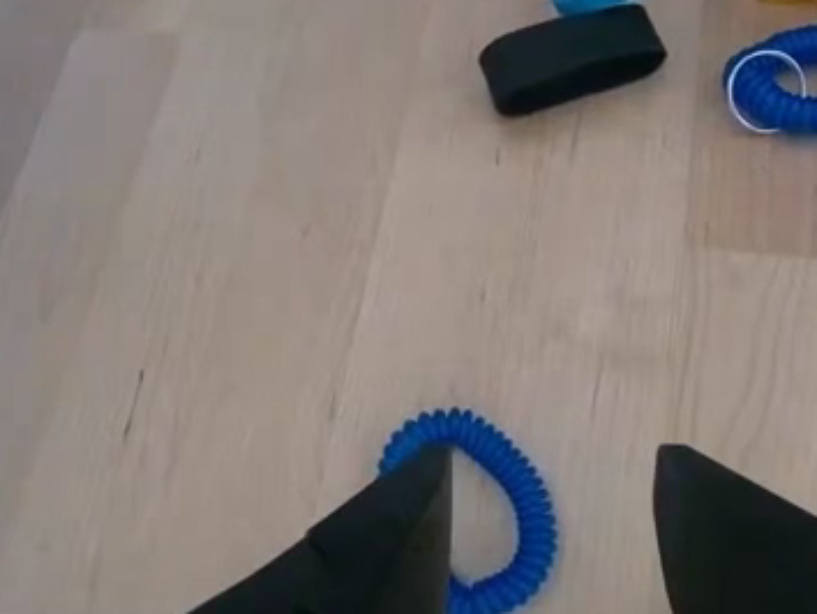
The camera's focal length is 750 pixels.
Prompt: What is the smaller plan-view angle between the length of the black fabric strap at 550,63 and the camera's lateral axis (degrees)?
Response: 14

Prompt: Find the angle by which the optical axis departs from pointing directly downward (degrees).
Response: 26

